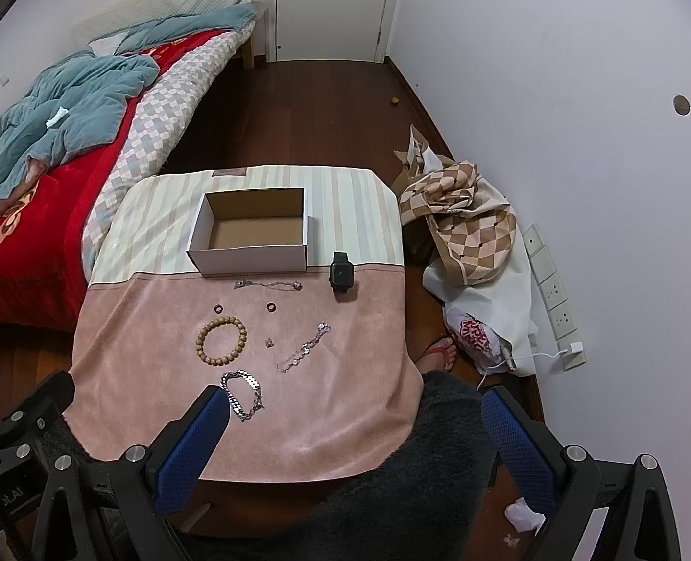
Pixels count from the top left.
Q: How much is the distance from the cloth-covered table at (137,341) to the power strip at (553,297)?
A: 39.7 inches
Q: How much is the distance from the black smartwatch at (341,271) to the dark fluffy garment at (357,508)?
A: 12.7 inches
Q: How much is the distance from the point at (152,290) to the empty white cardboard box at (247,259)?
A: 7.4 inches
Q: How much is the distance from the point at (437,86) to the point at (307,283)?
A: 57.2 inches
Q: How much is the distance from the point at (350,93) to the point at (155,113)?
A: 53.7 inches
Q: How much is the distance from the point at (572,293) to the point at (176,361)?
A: 36.5 inches
